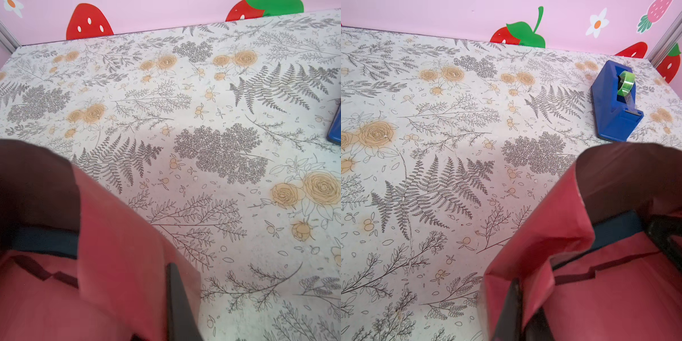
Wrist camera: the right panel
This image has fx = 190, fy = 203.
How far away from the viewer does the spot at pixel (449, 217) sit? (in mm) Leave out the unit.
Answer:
243
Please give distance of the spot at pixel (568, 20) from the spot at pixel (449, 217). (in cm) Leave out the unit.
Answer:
53.1
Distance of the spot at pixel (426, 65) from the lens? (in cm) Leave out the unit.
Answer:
37.1
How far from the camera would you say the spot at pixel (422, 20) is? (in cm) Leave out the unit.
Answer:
42.4
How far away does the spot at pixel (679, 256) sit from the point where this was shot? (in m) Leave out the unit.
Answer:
0.119
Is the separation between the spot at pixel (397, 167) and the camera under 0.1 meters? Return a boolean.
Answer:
False
